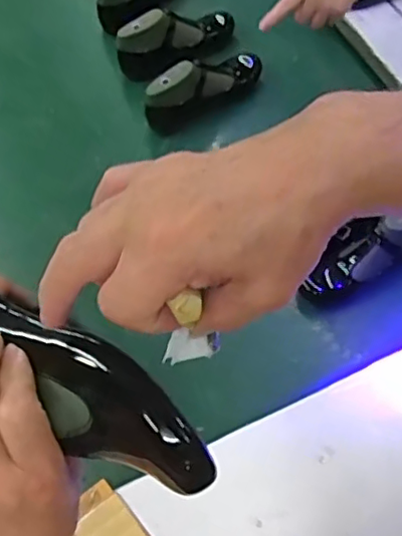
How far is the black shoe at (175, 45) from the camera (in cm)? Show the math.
Edges: (117, 60), (230, 14)
Physical size across the view ≈ 20.2 cm
Size in pixels = √((230 − 117)² + (60 − 14)²) = 122 px
Focal length ≈ 620 px
Depth = focal length × physical size / size in pixels = 620 × 20.2 / 122 = 102.7 cm
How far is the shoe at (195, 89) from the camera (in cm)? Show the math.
Edges: (145, 117), (260, 58)
Physical size across the view ≈ 20.1 cm
Size in pixels = √((260 − 145)² + (117 − 58)²) = 129 px
Depth = focal length × physical size / size in pixels = 620 × 20.1 / 129 = 96.6 cm
